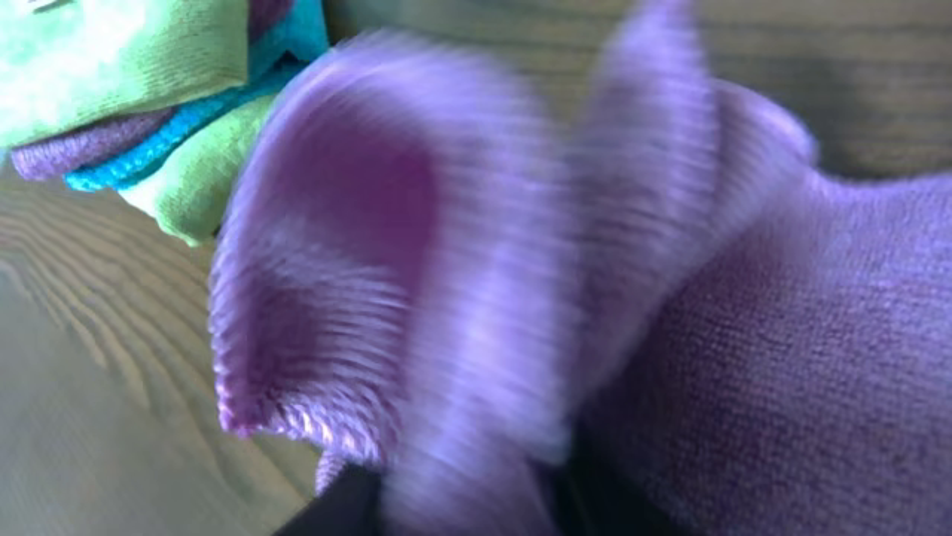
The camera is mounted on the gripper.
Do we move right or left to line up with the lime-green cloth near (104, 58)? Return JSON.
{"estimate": "left"}

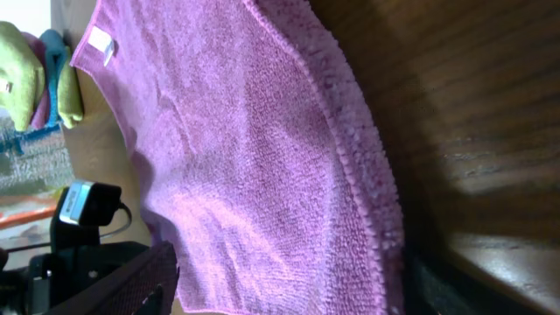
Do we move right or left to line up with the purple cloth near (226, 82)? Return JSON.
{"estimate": "left"}

